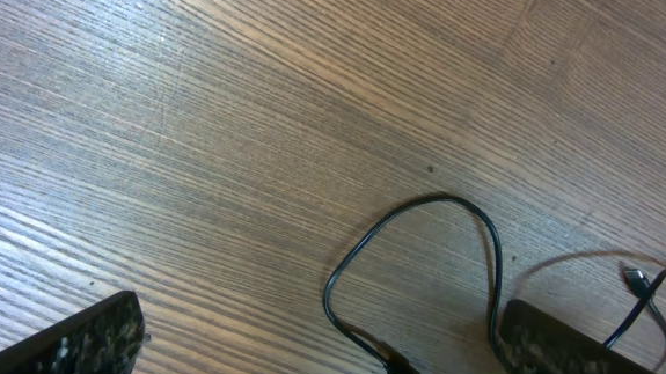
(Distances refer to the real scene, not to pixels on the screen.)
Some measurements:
- How far is pixel (x=344, y=45) to pixel (x=449, y=343)?
- ~7.4 inches.
- what depth is pixel (x=97, y=349) at
- ~3.0 inches.
- Can you see whether pixel (x=449, y=343) or pixel (x=344, y=45) is farther from the camera?
- Pixel (x=449, y=343).
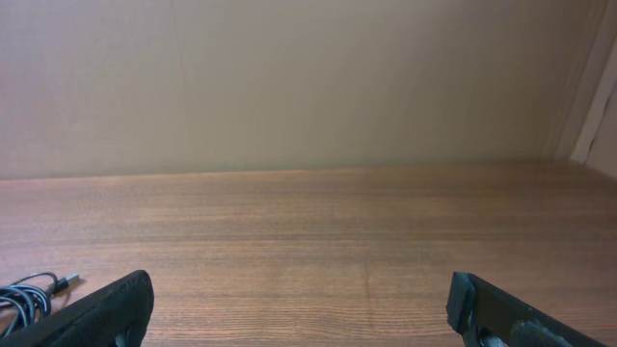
- How far is pixel (x=454, y=297) to pixel (x=494, y=266)?
- ~13.1 inches.
- what depth is pixel (x=28, y=34) at
- ~21.5 inches.
- Can you see whether pixel (x=330, y=253) or pixel (x=454, y=297) is farther from the camera?
- Pixel (x=330, y=253).
